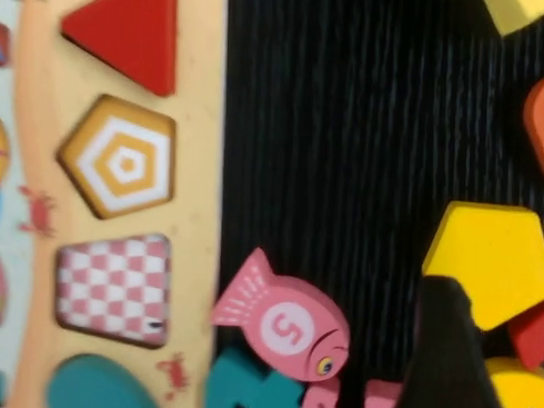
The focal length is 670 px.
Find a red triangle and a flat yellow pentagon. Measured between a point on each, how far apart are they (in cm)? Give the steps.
Red triangle: at (128, 28), depth ≈ 18.5 cm
Flat yellow pentagon: at (491, 261), depth ≈ 17.2 cm
Offset in the image plane ≈ 11.4 cm
Depth offset = 18.5 - 17.2 = 1.3 cm
Straight-line distance = √(offset in the image plane² + depth offset²) = √(11.4² + 1.3²) = 11.5 cm
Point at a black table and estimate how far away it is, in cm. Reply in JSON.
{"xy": [344, 105], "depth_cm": 18.8}
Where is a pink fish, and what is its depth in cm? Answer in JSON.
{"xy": [283, 321], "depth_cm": 18.5}
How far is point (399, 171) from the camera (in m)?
0.187
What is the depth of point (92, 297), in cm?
19.5
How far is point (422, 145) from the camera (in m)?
0.187
